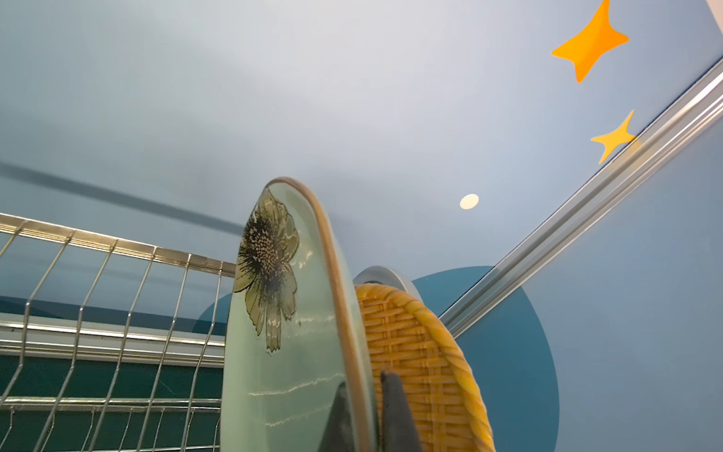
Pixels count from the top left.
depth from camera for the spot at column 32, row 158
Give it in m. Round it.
0.27 m
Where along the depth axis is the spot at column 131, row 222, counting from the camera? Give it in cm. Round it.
34 cm
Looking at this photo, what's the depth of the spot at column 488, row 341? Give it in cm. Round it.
56 cm
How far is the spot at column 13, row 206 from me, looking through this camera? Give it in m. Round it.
0.30 m
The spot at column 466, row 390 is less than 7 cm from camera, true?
Nope
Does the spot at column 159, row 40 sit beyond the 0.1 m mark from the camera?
Yep
